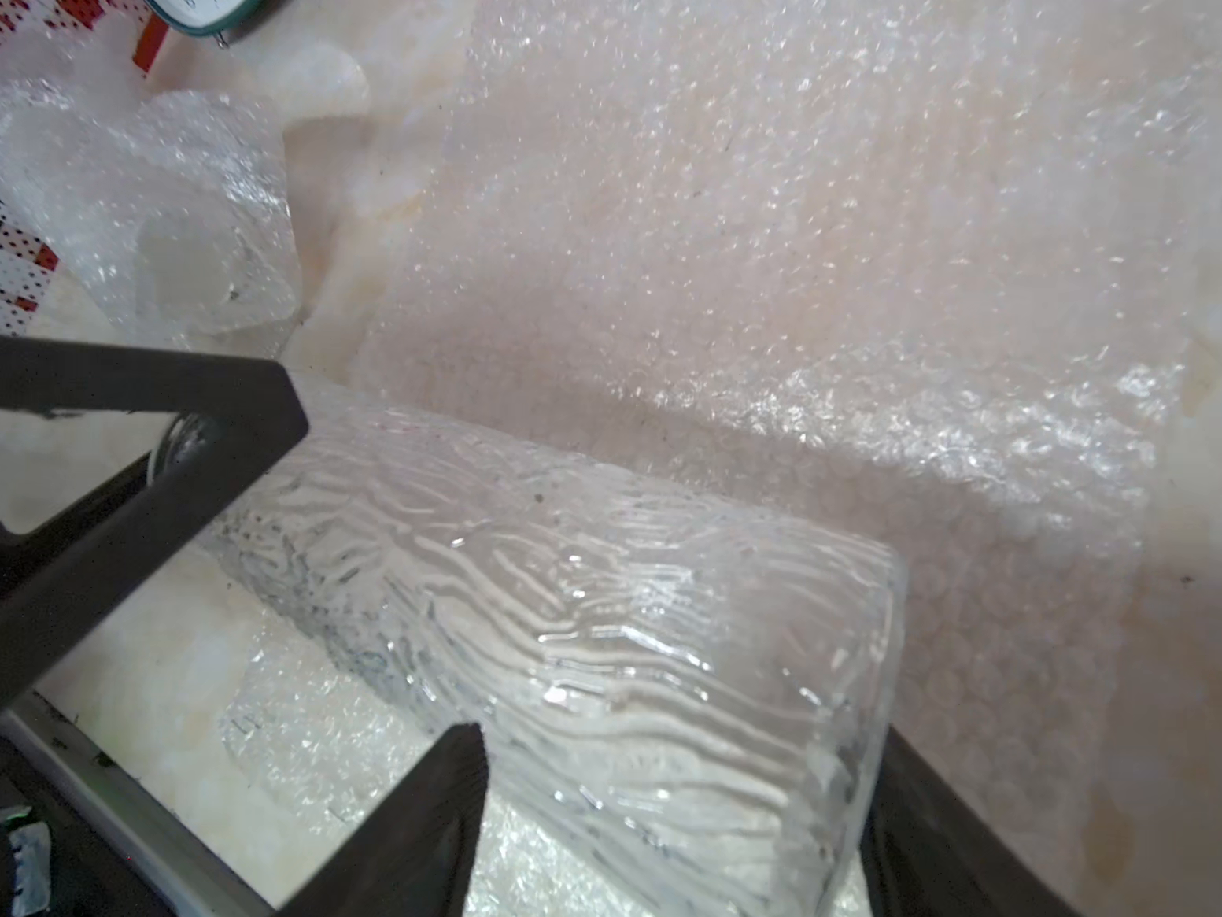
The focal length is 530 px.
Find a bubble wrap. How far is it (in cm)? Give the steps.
Pixel: (793, 253)
Edges: (392, 287), (1154, 448)
Size in the image = sqrt((1154 - 392)^2 + (448 - 287)^2) = 779 px
True size ≈ 30.8 cm
Distance = focal length * true size / size in the image = 530 * 30.8 / 779 = 21.0 cm
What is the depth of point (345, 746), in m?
0.214
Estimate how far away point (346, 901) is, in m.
0.063
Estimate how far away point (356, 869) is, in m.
0.067
